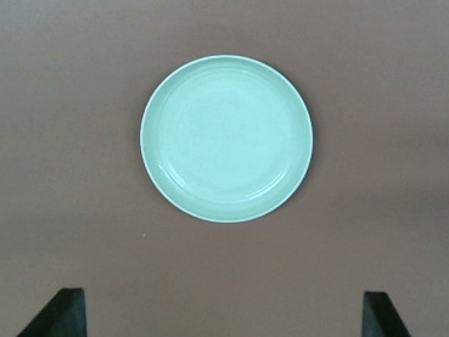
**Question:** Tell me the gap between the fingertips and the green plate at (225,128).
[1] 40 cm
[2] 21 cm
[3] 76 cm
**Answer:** 1

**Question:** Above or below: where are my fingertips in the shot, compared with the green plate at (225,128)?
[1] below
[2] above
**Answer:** 1

